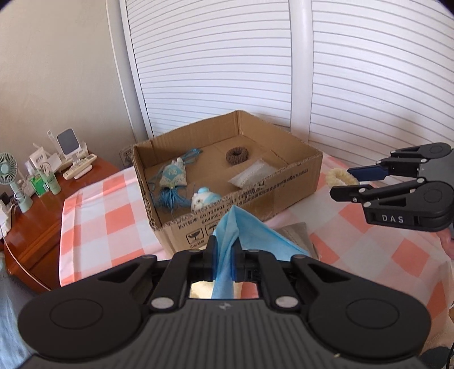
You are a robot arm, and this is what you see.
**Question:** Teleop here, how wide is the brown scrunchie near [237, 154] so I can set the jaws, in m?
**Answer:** Approx. 0.048 metres

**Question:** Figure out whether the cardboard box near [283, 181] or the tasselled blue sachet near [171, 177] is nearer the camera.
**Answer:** The cardboard box

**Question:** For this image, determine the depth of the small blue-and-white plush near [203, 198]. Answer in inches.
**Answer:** Approx. 10.7 inches

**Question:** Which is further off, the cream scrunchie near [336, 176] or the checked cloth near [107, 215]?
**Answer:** The checked cloth

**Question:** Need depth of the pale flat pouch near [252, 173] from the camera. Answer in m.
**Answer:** Approx. 0.336 metres

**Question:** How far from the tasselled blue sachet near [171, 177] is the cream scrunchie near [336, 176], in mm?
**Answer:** Approx. 255 millimetres

